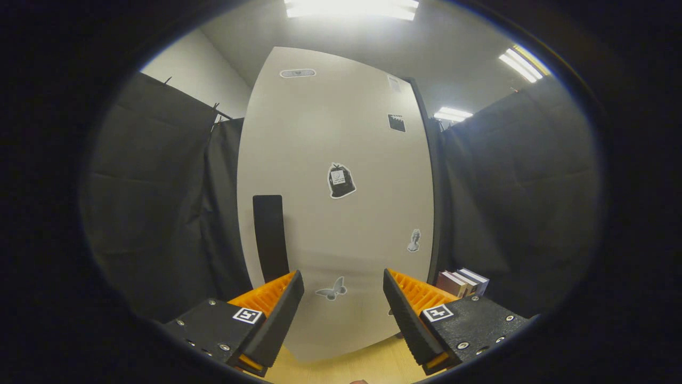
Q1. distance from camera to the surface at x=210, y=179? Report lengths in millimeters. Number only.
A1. 827

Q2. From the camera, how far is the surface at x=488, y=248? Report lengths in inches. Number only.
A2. 29.8

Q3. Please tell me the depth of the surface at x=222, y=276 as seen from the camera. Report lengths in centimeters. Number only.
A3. 71.8

